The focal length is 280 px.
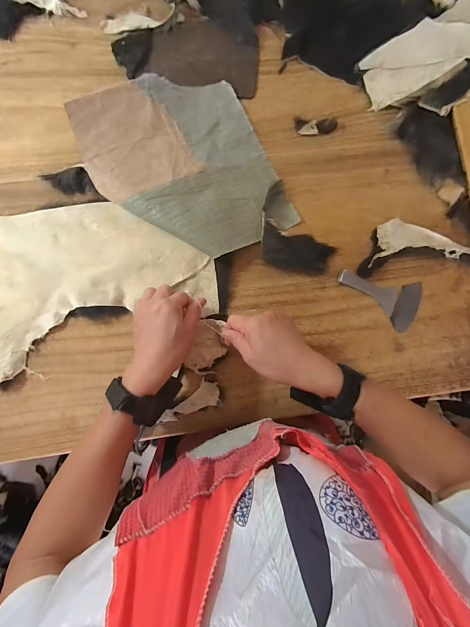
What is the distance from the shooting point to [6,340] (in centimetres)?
42.2

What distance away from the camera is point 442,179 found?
474 millimetres

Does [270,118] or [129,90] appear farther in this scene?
[270,118]

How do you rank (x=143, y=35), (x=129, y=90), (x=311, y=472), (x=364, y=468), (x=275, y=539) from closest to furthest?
1. (x=275, y=539)
2. (x=311, y=472)
3. (x=364, y=468)
4. (x=129, y=90)
5. (x=143, y=35)

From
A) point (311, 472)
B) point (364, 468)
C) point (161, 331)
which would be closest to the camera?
point (311, 472)

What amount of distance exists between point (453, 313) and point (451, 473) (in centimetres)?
27.0

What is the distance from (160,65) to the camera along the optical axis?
47.1 centimetres

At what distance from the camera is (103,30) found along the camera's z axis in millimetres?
476

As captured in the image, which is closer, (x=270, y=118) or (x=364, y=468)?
(x=364, y=468)

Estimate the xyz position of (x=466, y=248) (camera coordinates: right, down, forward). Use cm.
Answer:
(38.5, -10.8, 47.2)

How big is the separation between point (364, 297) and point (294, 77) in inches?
15.58

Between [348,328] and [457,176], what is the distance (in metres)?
0.31

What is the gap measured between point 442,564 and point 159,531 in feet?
0.72

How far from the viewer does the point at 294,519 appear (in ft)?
0.74

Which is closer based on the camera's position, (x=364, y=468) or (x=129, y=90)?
(x=364, y=468)

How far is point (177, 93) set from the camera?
18.03 inches

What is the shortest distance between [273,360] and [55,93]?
0.56 m

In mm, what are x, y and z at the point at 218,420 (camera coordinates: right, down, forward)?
(-25, 163, 433)

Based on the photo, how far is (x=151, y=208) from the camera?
16.74 inches

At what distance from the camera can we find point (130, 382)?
0.34m

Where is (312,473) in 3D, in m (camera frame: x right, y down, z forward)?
(0.071, 0.146, 0.259)

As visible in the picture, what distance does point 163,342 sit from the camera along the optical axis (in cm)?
35.1

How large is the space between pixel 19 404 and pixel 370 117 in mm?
732
